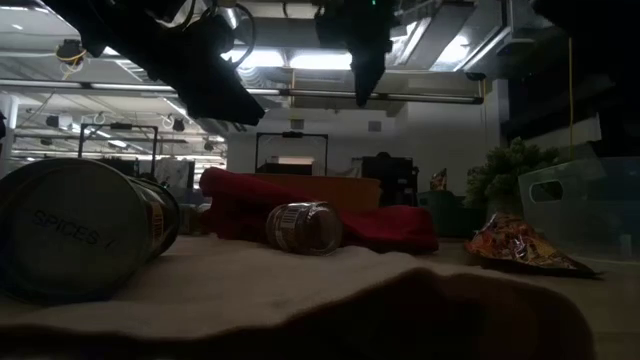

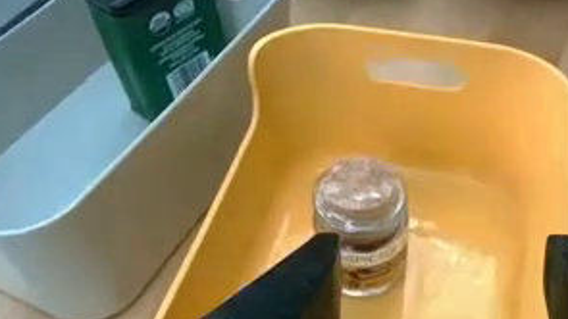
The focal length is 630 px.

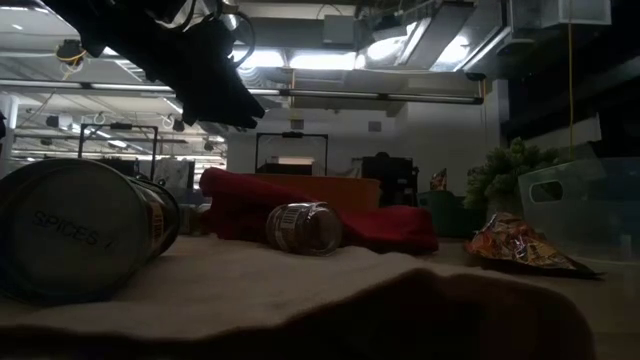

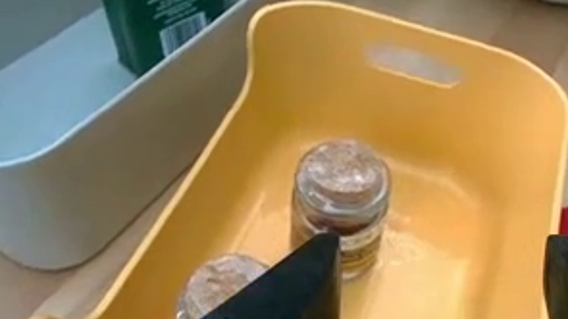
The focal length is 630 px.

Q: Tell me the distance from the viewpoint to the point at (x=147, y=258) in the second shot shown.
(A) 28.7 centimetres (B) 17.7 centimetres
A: (A) 28.7 centimetres
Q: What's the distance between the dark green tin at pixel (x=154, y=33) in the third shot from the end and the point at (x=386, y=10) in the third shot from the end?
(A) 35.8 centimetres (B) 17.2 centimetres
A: (B) 17.2 centimetres
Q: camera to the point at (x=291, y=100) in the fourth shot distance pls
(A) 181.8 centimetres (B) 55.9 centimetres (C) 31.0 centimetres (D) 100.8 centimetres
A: (C) 31.0 centimetres
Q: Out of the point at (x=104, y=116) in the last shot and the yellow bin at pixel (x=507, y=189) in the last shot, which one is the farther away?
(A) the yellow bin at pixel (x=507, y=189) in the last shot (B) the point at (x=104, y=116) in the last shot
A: (A) the yellow bin at pixel (x=507, y=189) in the last shot
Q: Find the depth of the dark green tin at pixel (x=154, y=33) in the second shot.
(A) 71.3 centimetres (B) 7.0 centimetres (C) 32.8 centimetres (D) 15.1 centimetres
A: (C) 32.8 centimetres
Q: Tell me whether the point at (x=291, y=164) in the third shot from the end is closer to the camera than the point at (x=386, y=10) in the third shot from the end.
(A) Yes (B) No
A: (A) Yes
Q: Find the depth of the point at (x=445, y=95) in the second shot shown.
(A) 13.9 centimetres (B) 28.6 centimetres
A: (B) 28.6 centimetres
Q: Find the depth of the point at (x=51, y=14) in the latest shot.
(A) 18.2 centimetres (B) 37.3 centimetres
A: (B) 37.3 centimetres
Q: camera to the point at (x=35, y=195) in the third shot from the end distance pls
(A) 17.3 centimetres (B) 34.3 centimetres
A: (B) 34.3 centimetres
